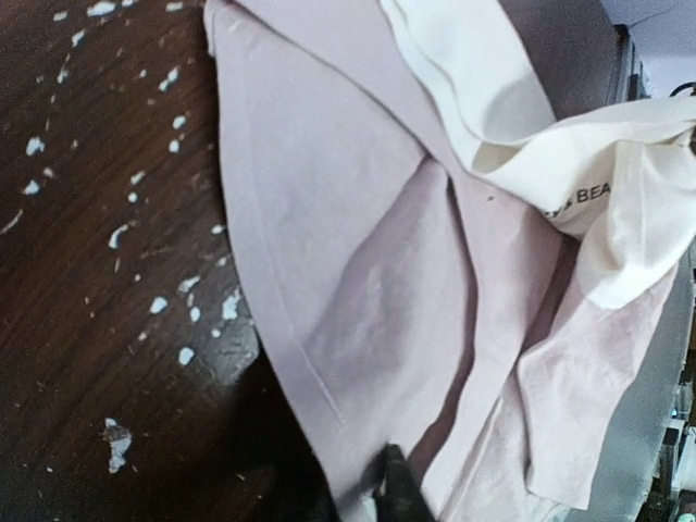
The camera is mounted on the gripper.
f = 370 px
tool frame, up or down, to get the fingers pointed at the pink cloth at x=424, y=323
up
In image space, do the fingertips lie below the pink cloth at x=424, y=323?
yes
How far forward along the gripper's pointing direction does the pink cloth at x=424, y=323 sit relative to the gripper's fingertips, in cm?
3.2
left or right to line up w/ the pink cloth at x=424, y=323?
right
